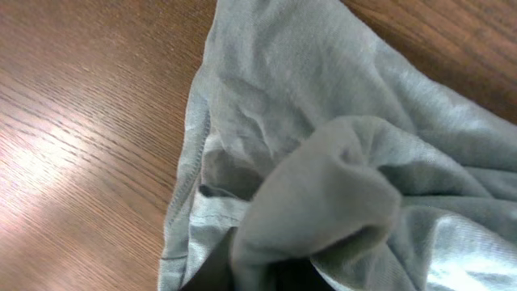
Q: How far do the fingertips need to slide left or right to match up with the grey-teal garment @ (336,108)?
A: 38 millimeters right
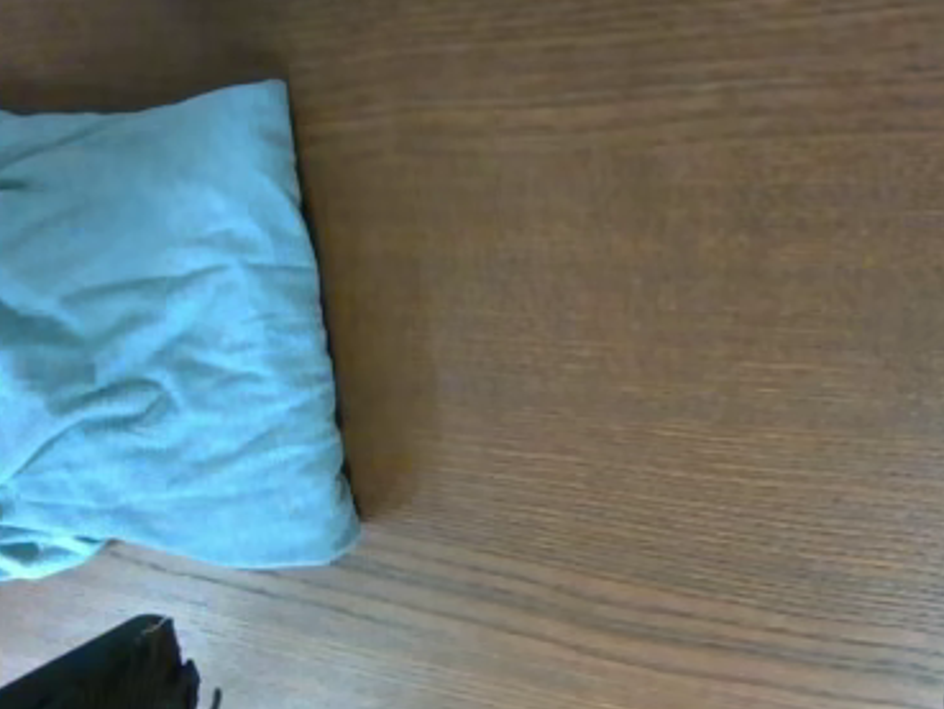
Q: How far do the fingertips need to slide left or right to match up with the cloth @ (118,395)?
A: 158 millimeters left
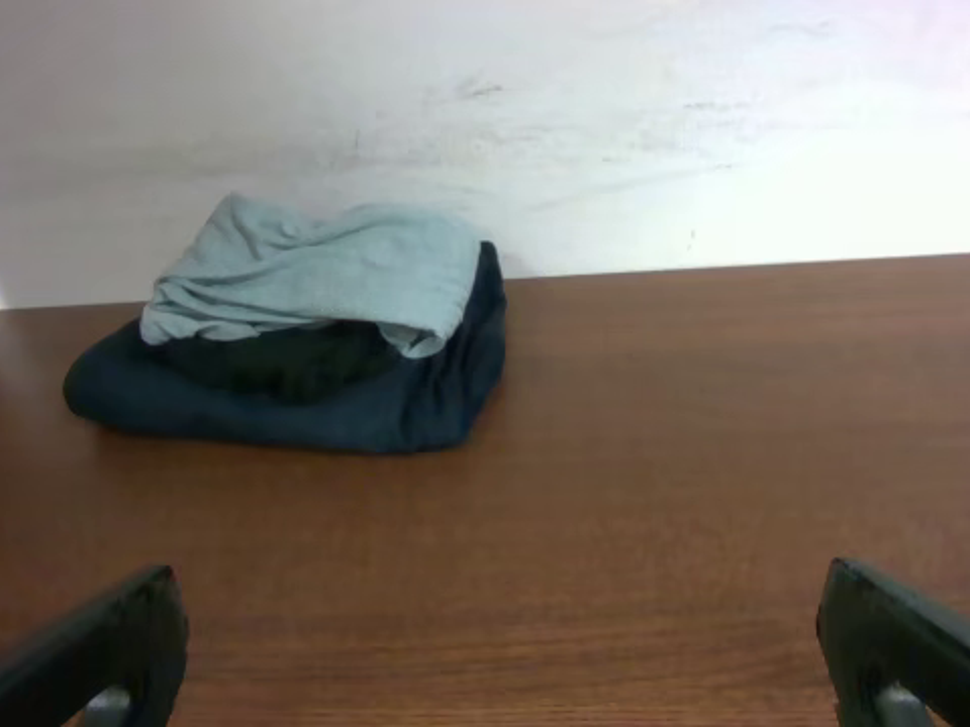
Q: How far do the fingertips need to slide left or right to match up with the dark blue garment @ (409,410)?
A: 60 millimeters left
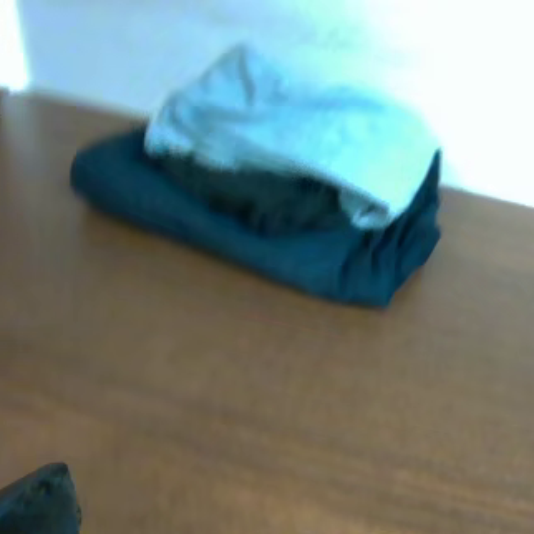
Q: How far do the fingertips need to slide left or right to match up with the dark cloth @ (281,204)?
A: 46 millimeters left
